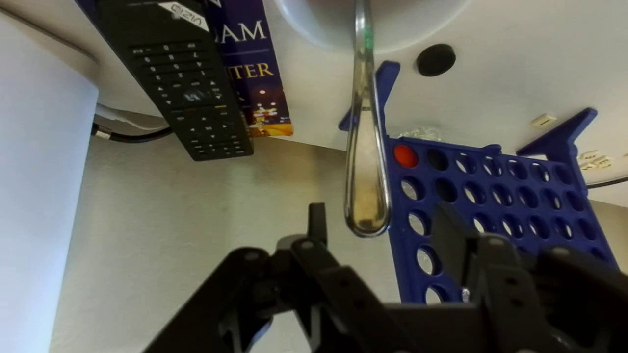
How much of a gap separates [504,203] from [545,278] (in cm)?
26.2

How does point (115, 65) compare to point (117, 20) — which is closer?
point (117, 20)

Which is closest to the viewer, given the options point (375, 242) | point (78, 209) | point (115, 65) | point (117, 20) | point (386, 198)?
point (386, 198)

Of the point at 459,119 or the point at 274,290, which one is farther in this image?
the point at 459,119

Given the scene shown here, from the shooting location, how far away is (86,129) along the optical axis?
24.1 centimetres

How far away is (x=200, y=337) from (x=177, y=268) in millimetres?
279

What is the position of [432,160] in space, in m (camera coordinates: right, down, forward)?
(0.109, -0.018, 0.336)

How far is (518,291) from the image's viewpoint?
0.301ft

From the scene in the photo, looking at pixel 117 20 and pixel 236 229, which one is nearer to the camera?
pixel 117 20

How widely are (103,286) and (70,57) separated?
182mm

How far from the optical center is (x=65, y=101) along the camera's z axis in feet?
0.759

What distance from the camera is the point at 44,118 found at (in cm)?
21.5

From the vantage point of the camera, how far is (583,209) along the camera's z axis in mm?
381

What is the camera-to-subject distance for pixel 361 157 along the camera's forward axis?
15.8 centimetres

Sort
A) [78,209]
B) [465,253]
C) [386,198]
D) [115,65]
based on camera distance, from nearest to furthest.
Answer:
[465,253]
[386,198]
[115,65]
[78,209]

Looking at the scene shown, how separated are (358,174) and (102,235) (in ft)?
0.858

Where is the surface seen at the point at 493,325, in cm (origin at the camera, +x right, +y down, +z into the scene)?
(4.0, 3.3, 8.2)

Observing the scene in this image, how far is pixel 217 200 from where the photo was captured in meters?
0.382

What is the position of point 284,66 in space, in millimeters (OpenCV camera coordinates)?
(-25, -92, 293)

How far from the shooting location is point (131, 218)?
33.1 cm

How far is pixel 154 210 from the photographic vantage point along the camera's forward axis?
0.344 metres

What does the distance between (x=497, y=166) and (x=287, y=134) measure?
0.215 m

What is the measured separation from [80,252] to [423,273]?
0.919ft
